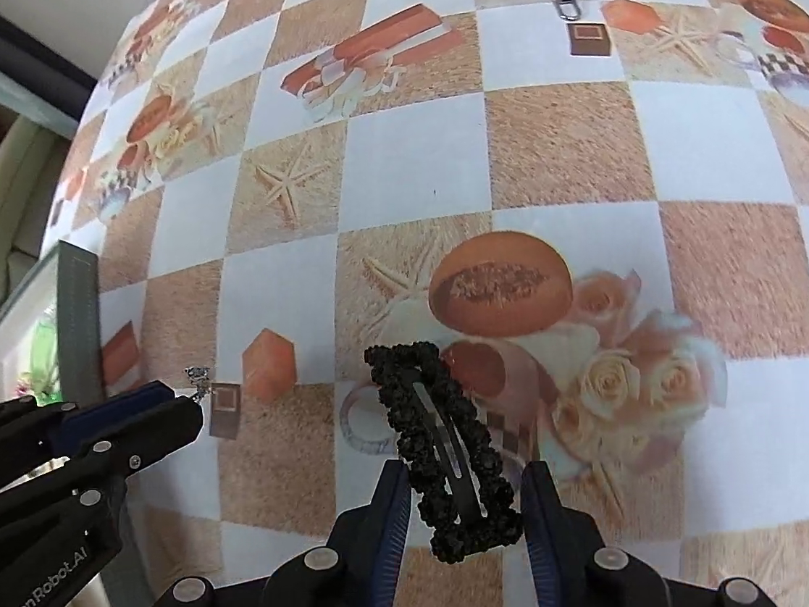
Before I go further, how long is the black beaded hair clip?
Approx. 6.7 cm
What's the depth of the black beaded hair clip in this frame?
Approx. 12.5 cm
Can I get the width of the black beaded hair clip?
Approx. 2.6 cm
